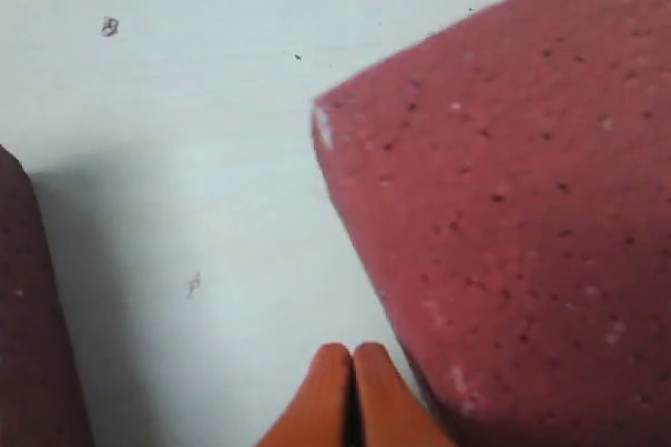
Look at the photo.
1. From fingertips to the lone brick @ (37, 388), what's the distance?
7.5 cm.
